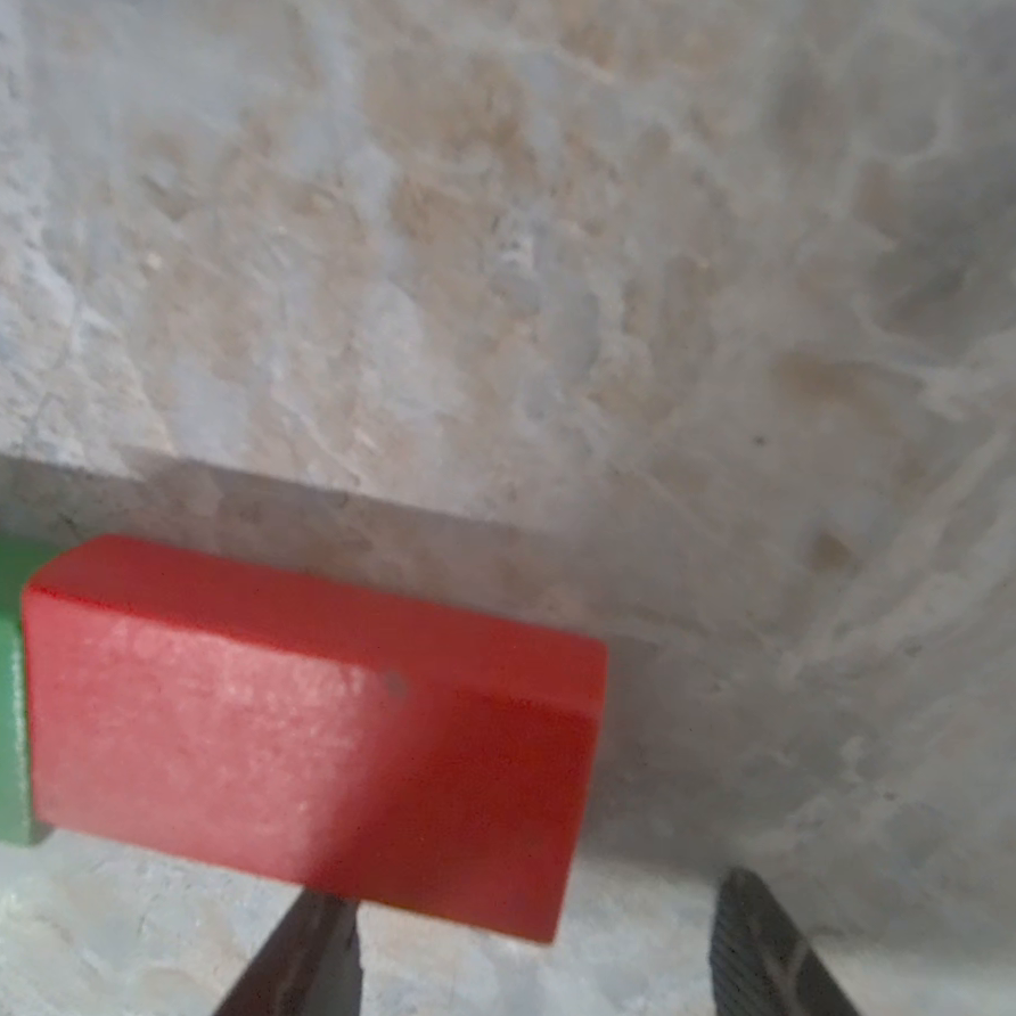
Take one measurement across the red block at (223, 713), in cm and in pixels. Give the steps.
Real size ≈ 6.2 cm
Endpoints: (28, 670), (586, 794)
Size in pixels = √((586 - 28)² + (794 - 670)²) = 572 px
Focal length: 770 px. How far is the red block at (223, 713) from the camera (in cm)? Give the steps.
Distance = focal length · real size / size in pixels = 770 · 6.2 / 572 = 8.3 cm
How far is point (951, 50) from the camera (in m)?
0.071
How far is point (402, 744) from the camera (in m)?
0.080
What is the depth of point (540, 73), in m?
0.075
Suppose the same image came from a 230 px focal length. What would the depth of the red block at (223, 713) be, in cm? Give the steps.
Distance = focal length · real size / size in pixels = 230 · 6.2 / 572 = 2.5 cm
